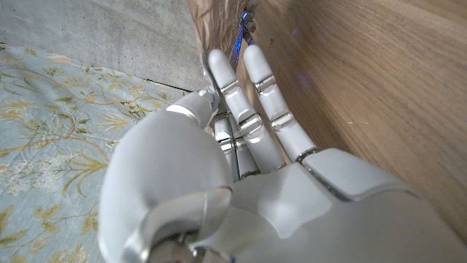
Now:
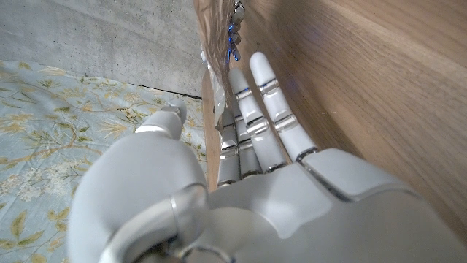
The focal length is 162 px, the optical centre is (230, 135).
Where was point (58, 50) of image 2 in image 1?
[66, 39]
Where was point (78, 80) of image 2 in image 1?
[83, 70]
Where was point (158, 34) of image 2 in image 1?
[167, 27]
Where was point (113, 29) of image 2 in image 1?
[121, 20]
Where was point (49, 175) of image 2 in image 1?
[42, 168]
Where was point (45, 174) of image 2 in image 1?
[37, 166]
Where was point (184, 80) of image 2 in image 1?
[192, 77]
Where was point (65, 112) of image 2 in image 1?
[66, 103]
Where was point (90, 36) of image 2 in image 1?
[98, 26]
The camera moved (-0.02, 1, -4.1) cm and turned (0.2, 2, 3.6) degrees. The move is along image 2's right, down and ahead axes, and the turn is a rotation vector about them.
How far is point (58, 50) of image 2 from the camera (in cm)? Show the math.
In image 1: (66, 39)
Lens distortion: small, but non-square pixels can throw off triangulation
Depth ≈ 84.1 cm
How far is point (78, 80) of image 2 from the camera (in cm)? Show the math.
In image 1: (83, 70)
Lens distortion: small, but non-square pixels can throw off triangulation
Depth ≈ 76.7 cm
